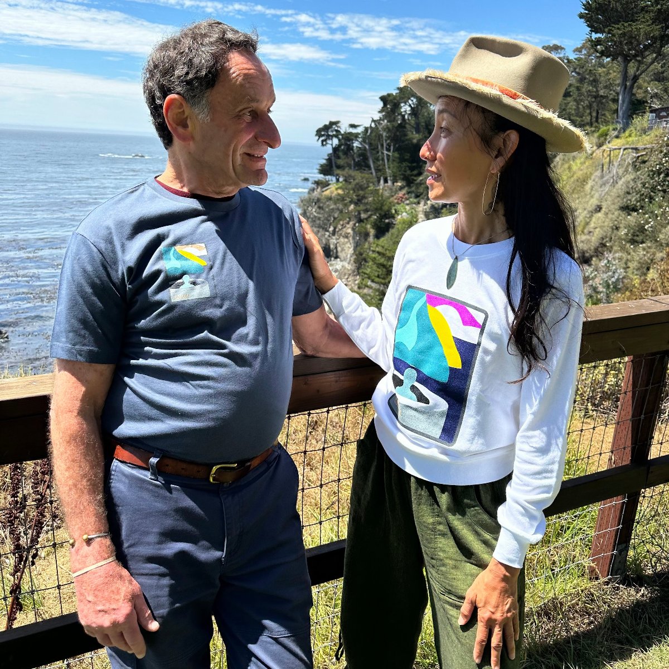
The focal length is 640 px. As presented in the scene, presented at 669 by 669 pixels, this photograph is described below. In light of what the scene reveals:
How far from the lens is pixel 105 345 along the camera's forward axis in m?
1.32

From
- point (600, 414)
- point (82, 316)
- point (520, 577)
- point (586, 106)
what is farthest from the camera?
point (586, 106)

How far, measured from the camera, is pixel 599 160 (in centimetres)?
2744

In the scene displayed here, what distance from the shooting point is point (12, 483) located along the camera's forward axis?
2496mm

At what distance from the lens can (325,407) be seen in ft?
6.13

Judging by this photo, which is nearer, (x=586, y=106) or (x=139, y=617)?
(x=139, y=617)

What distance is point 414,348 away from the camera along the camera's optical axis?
1.57 metres

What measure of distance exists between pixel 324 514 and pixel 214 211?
262 cm

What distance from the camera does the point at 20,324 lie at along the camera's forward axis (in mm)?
32188

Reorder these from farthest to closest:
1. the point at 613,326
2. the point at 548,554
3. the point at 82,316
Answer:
1. the point at 548,554
2. the point at 613,326
3. the point at 82,316

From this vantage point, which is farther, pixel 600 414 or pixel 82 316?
pixel 600 414

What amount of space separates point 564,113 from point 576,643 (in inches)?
1877

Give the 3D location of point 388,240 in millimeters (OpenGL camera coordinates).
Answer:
(4469, 7803, -53344)

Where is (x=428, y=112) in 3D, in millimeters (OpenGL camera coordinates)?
(11035, 25945, -75000)

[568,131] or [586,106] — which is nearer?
[568,131]

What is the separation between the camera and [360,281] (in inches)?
2094

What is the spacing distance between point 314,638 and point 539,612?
85 centimetres

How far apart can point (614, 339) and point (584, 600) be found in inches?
41.7

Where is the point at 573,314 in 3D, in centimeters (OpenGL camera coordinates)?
(51, 4, -138)

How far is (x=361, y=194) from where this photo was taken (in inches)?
2744

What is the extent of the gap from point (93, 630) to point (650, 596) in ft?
7.00

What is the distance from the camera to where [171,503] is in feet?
4.46

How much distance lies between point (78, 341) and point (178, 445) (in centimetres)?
30
